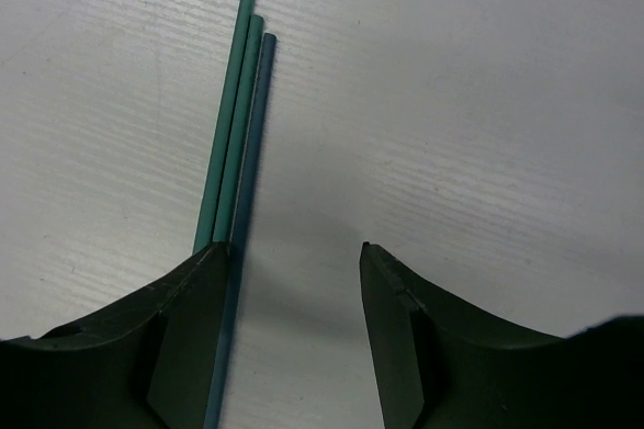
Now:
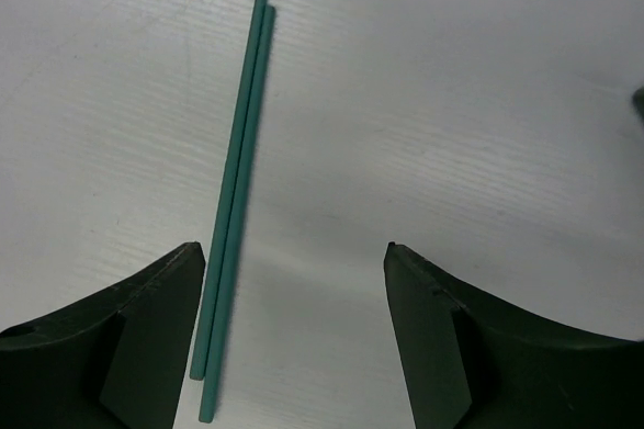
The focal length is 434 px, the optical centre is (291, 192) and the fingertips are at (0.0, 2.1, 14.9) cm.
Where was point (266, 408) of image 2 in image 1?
out of view
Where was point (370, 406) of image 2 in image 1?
out of view
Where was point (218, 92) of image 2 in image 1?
[195, 117]
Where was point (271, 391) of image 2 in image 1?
out of view
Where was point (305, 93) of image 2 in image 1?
[297, 119]
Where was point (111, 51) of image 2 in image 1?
[67, 67]
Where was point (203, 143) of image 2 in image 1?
[176, 176]
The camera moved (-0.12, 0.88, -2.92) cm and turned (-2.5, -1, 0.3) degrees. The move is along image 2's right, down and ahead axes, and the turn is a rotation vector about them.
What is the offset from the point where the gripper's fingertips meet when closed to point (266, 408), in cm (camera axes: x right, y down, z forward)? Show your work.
In image 1: out of view, so can't triangulate
Depth ≈ 20.4 cm
Right of the camera = (x - centre x) * depth / focal length = (266 - 291) * 20.4 / 434 = -1.2 cm
Down from the camera = (y - centre y) * depth / focal length = (408 - 192) * 20.4 / 434 = 10.2 cm
From the fingertips = (right, down, depth) - fingertips = (-1.2, 10.2, 20.4) - (0.0, 2.1, 14.9) = (-1.2, 8.1, 5.5) cm
Between the fingers? no
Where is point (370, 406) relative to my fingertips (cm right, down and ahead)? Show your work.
In image 1: out of view, so can't triangulate
Depth ≈ 20.3 cm
Right of the camera = (x - centre x) * depth / focal length = (370 - 291) * 20.3 / 434 = 3.7 cm
Down from the camera = (y - centre y) * depth / focal length = (406 - 192) * 20.3 / 434 = 10.0 cm
From the fingertips = (right, down, depth) - fingertips = (3.7, 10.0, 20.3) - (0.0, 2.1, 14.9) = (3.7, 7.9, 5.4) cm
Between the fingers? no
